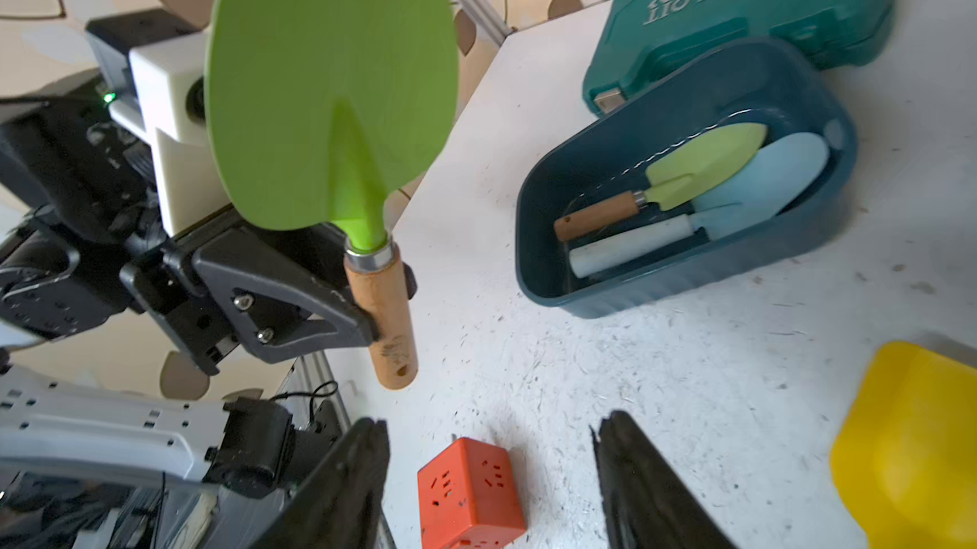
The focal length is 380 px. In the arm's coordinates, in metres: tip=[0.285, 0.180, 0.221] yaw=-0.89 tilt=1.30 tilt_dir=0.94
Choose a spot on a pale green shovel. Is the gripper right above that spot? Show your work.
Pale green shovel: at (707, 160)
Going straight down, the gripper lands at: (745, 528)
Error right in the picture ≈ 0.070 m, after correcting for the viewing angle (in raw pixels, the point is left of the landing spot)
Error up in the picture ≈ 0.223 m
Picture right, in the arm's axes = (cos(yaw), sin(yaw)) = (cos(-0.89), sin(-0.89)) = (0.629, -0.777)
Picture up, in the arm's axes = (-sin(yaw), cos(yaw)) = (0.777, 0.629)
Move = error right × picture right + error up × picture up = 0.070 × (0.629, -0.777) + 0.223 × (0.777, 0.629) = (0.217, 0.086) m
Target = tip + move = (0.285, 0.180) + (0.217, 0.086) = (0.502, 0.266) m
Length of the move = √(0.217² + 0.086²) = 0.233 m
Lined up (within 0.02 m)? 0.233 ≥ 0.02, so no
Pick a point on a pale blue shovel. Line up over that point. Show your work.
Pale blue shovel: at (779, 178)
Going straight down, the gripper lands at: (745, 528)
Error right in the picture ≈ 0.101 m
Error up in the picture ≈ 0.174 m
Picture right, in the arm's axes = (cos(yaw), sin(yaw)) = (cos(-0.89), sin(-0.89)) = (0.629, -0.777)
Picture up, in the arm's axes = (-sin(yaw), cos(yaw)) = (0.777, 0.629)
Move = error right × picture right + error up × picture up = 0.101 × (0.629, -0.777) + 0.174 × (0.777, 0.629) = (0.199, 0.031) m
Target = tip + move = (0.285, 0.180) + (0.199, 0.031) = (0.484, 0.211) m
Length of the move = √(0.199² + 0.031²) = 0.201 m
Lined up already (within 0.02 m)? 0.201 ≥ 0.02, so no
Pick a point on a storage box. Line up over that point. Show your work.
Storage box: at (693, 279)
Going straight down, the gripper lands at: (745, 528)
Error right in the picture ≈ 0.026 m, after correcting for the viewing angle (in raw pixels, the point is left of the landing spot)
Error up in the picture ≈ 0.128 m
Picture right, in the arm's axes = (cos(yaw), sin(yaw)) = (cos(-0.89), sin(-0.89)) = (0.629, -0.777)
Picture up, in the arm's axes = (-sin(yaw), cos(yaw)) = (0.777, 0.629)
Move = error right × picture right + error up × picture up = 0.026 × (0.629, -0.777) + 0.128 × (0.777, 0.629) = (0.116, 0.060) m
Target = tip + move = (0.285, 0.180) + (0.116, 0.060) = (0.401, 0.240) m
Length of the move = √(0.116² + 0.060²) = 0.131 m
Lined up already (within 0.02 m)? 0.131 ≥ 0.02, so no
